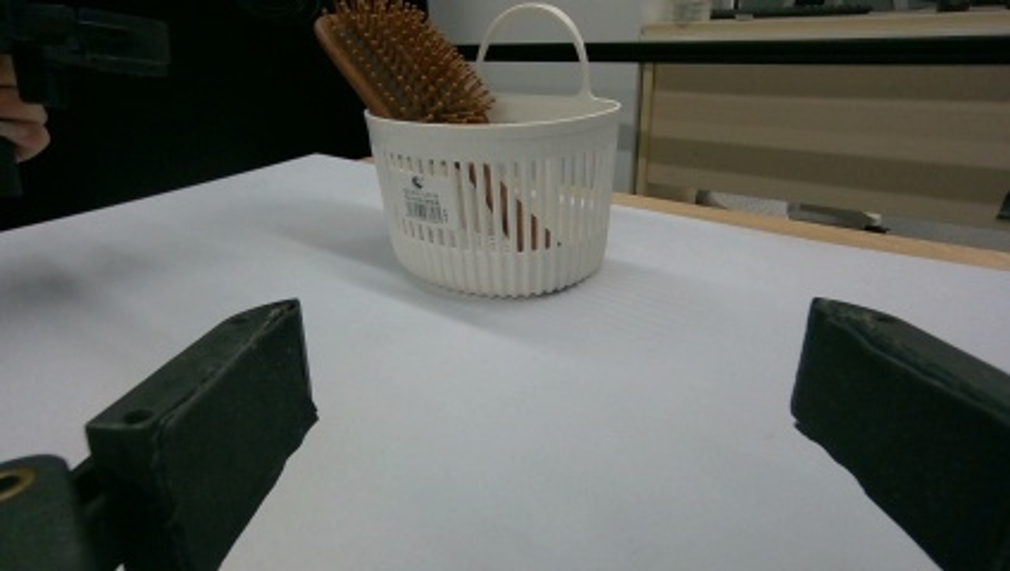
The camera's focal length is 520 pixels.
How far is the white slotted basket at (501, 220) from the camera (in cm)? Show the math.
Physical size ≈ 14.0 cm
Edge pixels: (380, 180), (615, 131)
Size in pixels = √((615 − 380)² + (180 − 131)²) = 240 px
Distance from the camera = focal length × physical size / size in pixels = 520 × 14.0 / 240 = 30.3 cm
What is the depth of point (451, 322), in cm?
28.9
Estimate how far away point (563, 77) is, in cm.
149.9
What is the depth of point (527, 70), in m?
1.545
